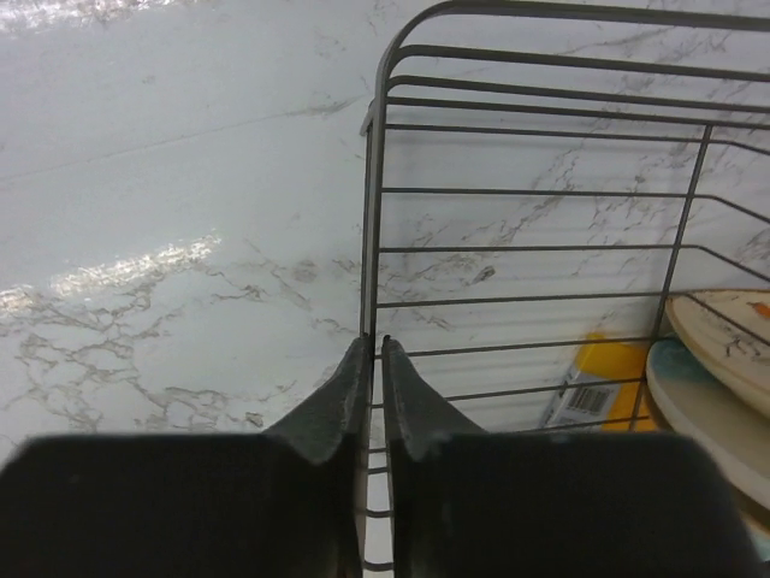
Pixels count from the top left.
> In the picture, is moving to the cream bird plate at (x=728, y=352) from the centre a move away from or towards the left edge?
away from
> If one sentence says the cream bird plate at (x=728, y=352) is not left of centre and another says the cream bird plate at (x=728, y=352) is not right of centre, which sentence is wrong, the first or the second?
the second
